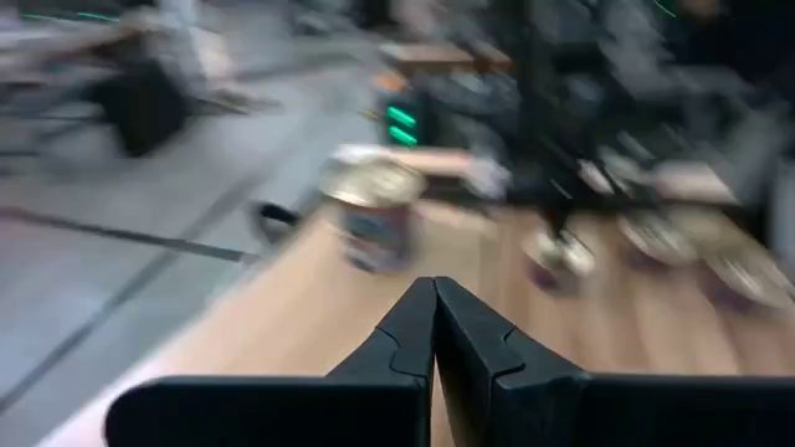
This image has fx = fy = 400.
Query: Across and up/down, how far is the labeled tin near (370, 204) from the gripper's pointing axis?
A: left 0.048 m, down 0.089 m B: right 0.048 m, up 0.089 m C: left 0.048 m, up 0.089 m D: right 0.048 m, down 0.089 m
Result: A
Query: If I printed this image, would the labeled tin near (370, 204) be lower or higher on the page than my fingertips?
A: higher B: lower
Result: A
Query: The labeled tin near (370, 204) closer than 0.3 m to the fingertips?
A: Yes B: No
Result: B
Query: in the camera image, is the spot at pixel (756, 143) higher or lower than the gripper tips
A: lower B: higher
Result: B
